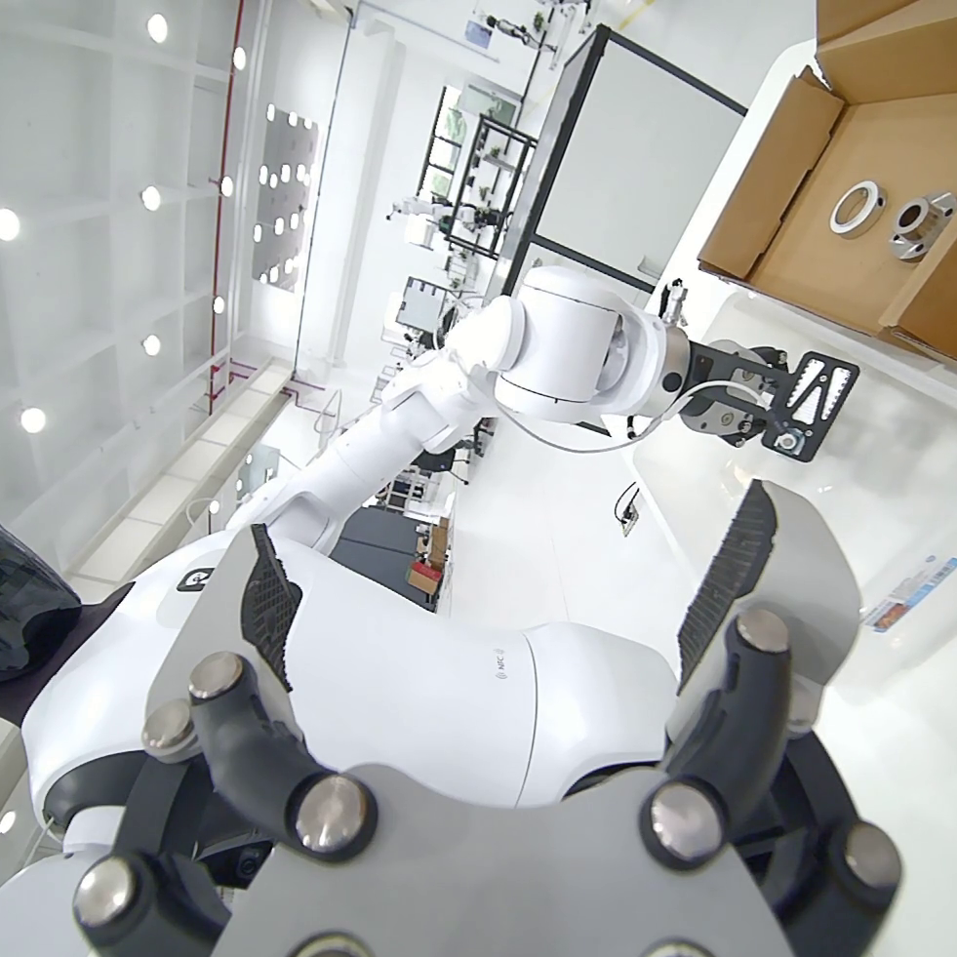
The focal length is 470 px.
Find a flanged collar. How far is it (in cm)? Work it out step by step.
Pixel: (919, 225)
Opposite edges: (896, 256), (940, 193)
Size in the image = sqrt((940 - 896)**2 + (256 - 193)**2) = 77 px
True size ~ 5.5 cm
Depth = focal length * true size / size in the image = 470 * 5.5 / 77 = 33.6 cm
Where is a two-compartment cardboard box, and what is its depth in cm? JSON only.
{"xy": [752, 225], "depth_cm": 52.6}
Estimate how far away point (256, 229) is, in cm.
627.2
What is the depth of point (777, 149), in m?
0.49
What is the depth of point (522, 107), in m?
5.55
